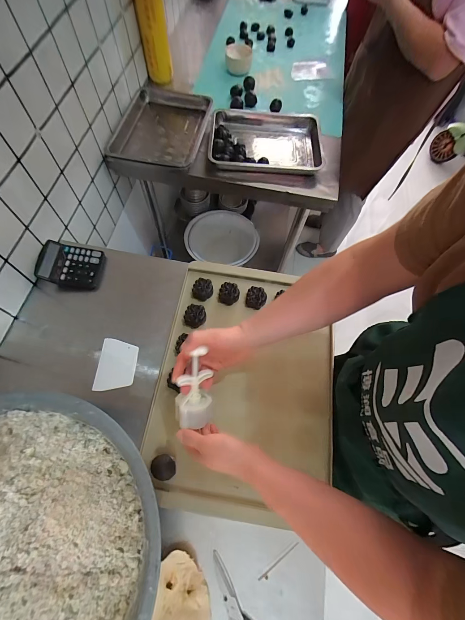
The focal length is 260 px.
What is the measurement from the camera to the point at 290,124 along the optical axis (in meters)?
0.907

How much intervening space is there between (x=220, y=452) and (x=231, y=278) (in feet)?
1.470

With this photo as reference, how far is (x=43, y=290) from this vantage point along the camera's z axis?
28.35 inches

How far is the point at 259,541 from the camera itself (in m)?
0.458

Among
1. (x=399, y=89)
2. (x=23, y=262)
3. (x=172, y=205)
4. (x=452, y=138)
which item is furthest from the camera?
(x=452, y=138)

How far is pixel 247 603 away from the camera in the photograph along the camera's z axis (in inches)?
15.99

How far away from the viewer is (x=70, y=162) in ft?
2.524

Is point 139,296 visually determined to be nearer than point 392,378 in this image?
No

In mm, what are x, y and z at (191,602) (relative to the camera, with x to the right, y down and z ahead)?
(-70, 500, 398)

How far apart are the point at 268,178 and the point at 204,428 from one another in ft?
2.491

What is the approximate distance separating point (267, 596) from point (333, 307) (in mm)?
513

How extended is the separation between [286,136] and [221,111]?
0.725 ft

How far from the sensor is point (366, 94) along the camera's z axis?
0.836 meters

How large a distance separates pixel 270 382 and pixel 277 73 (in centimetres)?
101.6

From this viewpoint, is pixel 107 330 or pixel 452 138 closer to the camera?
pixel 107 330

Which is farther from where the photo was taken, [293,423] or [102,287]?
[102,287]

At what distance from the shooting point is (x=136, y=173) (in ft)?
2.986

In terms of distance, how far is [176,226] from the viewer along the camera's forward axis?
1.508 m

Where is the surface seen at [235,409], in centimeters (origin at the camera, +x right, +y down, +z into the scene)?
(0.7, 22.5, 55.9)

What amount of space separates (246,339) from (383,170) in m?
0.990

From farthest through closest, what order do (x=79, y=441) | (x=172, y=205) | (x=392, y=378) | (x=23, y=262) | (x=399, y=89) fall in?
(x=172, y=205) > (x=399, y=89) > (x=23, y=262) > (x=79, y=441) > (x=392, y=378)

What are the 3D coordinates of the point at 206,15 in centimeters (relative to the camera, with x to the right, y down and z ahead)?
(-8.8, -96.9, 97.9)

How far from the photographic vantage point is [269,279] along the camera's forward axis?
71.5cm
